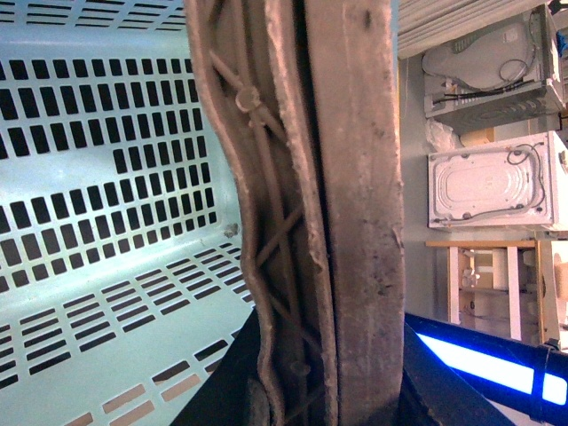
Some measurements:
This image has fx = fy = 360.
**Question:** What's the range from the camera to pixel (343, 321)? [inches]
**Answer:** approximately 2.7 in

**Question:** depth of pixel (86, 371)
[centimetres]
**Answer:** approximately 23.5 cm

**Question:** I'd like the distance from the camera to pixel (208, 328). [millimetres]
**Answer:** approximately 261 mm

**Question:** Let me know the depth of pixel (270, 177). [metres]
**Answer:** approximately 0.073 m

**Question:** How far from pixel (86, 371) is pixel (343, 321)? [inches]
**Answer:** approximately 9.3 in

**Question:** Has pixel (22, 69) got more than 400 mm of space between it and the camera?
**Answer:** no

